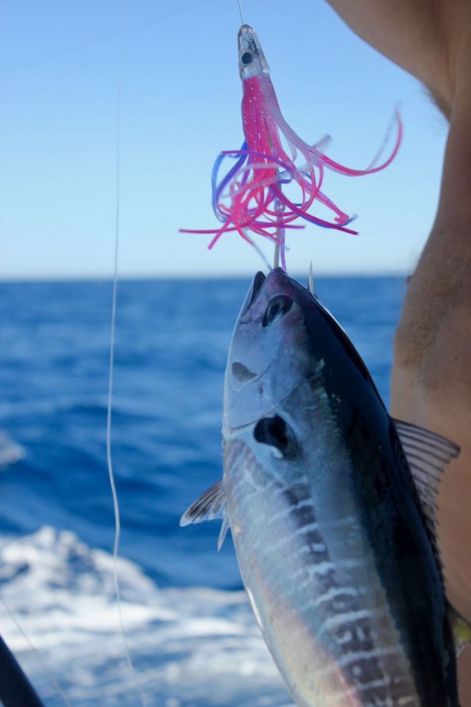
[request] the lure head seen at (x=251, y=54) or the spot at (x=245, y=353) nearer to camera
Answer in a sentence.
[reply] Of the lure head seen at (x=251, y=54) and the spot at (x=245, y=353), the lower depth value goes to the spot at (x=245, y=353).
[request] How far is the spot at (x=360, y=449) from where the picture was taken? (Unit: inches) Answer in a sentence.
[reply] The distance from the camera to the spot at (x=360, y=449) is 25.9 in.
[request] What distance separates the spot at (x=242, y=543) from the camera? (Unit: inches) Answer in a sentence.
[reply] Seen from the camera, the spot at (x=242, y=543) lies at a depth of 25.7 in.
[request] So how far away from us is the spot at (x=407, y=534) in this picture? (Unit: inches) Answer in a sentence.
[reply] The distance between the lens and the spot at (x=407, y=534) is 25.6 in.
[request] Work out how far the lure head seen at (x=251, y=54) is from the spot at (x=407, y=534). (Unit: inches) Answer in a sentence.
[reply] A string stretched from the lure head seen at (x=251, y=54) to the spot at (x=407, y=534) would measure 15.7 in.
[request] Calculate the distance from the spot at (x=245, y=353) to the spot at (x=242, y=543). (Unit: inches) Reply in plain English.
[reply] Straight-line distance, the spot at (x=245, y=353) to the spot at (x=242, y=543): 5.0 in.
